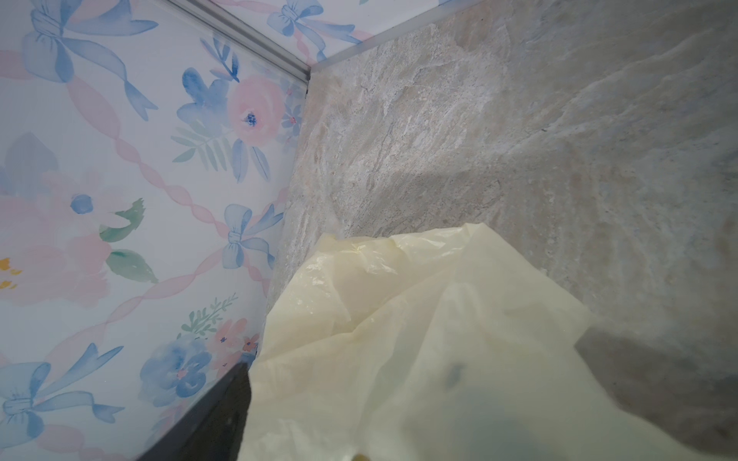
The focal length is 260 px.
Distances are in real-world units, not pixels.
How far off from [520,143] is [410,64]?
197mm

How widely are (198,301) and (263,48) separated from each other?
0.531 meters

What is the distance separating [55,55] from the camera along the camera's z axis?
38.6 centimetres

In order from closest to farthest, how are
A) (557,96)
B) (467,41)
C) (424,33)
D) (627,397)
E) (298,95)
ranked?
(627,397) → (557,96) → (467,41) → (424,33) → (298,95)

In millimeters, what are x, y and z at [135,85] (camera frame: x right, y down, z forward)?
(-370, -237, 449)

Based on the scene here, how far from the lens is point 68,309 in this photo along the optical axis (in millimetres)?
436

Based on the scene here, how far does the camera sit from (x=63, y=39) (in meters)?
0.389

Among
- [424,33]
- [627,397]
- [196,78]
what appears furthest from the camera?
[196,78]

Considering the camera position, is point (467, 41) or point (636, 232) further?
point (467, 41)

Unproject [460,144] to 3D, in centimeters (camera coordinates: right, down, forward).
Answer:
(12.8, -9.3, 29.7)

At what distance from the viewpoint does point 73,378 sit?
458mm

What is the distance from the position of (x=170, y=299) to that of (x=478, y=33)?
2.190 ft

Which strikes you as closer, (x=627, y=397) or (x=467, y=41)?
(x=627, y=397)

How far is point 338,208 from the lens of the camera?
1.474 feet

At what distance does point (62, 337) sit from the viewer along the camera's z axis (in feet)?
1.435

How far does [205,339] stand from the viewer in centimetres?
60.0

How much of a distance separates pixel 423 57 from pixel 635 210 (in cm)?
28.2

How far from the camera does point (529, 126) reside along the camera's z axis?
24.7cm

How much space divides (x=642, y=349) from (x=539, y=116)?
189 mm

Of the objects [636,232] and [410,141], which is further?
[410,141]

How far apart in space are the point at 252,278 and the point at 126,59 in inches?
18.09

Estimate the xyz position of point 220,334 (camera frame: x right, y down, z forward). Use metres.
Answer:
(-0.308, 0.233, 0.622)

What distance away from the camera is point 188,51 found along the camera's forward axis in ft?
1.600
